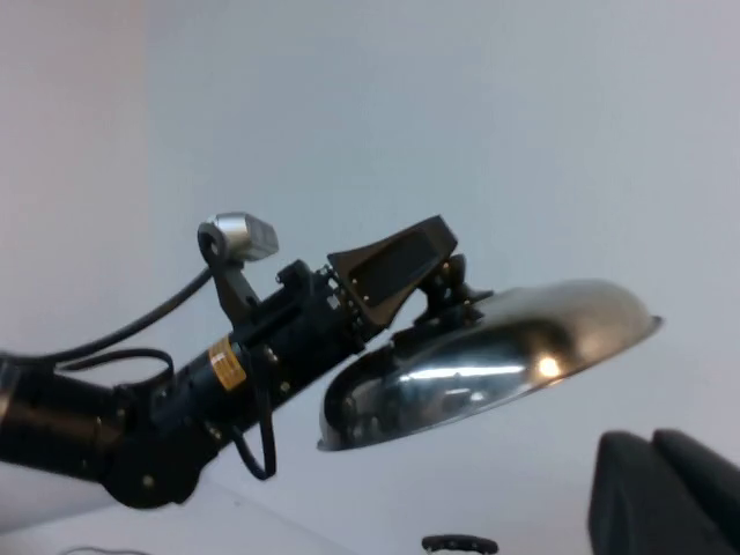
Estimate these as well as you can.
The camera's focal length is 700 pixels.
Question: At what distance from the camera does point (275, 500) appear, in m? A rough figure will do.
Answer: roughly 1.28 m

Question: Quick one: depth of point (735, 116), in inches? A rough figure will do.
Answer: roughly 25 in

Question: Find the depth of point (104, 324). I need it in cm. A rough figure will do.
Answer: roughly 127 cm

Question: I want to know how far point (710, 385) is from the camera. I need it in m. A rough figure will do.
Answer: roughly 0.68 m

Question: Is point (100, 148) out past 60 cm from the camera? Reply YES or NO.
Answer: YES

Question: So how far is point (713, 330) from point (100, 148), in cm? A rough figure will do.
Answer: roughly 96 cm

